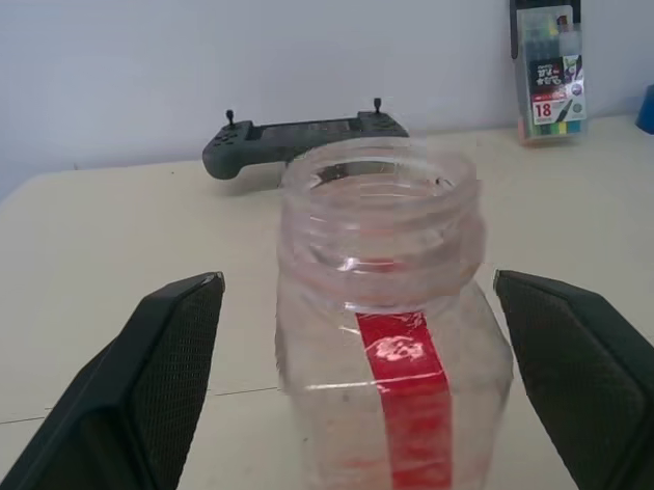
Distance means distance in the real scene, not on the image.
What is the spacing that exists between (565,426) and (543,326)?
0.018 meters

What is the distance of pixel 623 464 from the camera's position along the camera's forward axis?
0.199ft

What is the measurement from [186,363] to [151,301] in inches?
0.53

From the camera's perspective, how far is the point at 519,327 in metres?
0.091

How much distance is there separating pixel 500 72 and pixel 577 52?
0.287ft

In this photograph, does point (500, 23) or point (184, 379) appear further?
point (500, 23)

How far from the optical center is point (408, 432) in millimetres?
93

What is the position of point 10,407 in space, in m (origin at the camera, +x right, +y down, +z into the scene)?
(-0.181, 0.093, 0.233)

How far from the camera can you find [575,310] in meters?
0.072

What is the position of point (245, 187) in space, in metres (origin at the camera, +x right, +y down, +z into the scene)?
(-0.090, -0.064, 0.458)

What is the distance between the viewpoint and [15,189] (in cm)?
54.7

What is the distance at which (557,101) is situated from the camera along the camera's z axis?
1.560ft

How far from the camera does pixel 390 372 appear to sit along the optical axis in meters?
0.090

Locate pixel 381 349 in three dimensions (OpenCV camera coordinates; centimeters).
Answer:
(1.2, 2.3, 9.2)

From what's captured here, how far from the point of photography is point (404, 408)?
9.0cm

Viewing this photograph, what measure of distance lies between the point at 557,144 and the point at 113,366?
21.94 inches

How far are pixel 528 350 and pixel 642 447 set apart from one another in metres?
0.029

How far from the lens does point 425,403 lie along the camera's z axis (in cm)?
8.9

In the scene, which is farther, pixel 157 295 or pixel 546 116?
pixel 546 116

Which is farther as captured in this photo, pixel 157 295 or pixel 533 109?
pixel 533 109

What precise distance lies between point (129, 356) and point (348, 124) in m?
0.421
